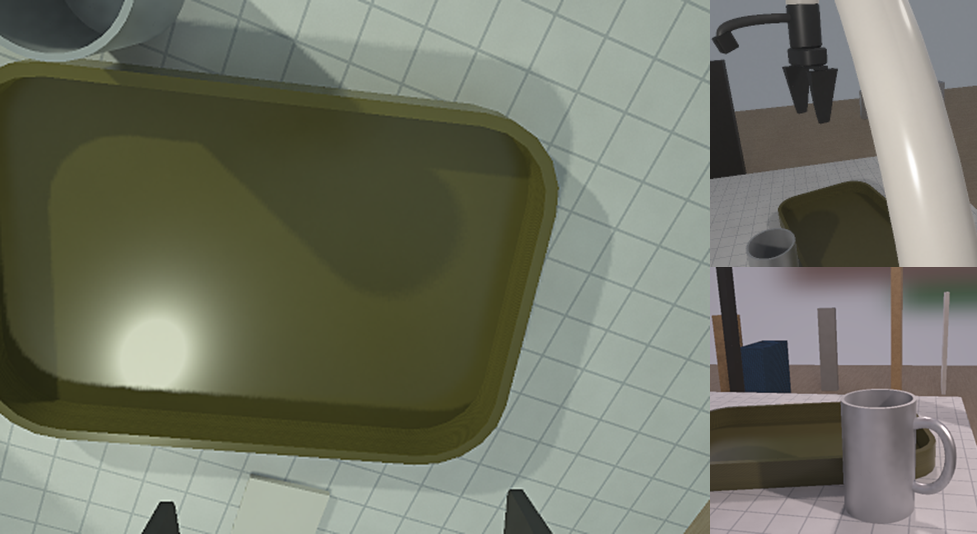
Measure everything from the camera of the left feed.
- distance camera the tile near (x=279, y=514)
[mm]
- about 457 millimetres
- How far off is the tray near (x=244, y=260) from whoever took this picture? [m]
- about 0.384 metres
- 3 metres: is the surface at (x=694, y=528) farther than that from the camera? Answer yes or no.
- no
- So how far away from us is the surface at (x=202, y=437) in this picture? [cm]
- about 39.9 centimetres
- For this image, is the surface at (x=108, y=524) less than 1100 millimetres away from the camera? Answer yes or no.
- yes
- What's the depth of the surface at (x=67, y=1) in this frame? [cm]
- about 32.3 centimetres
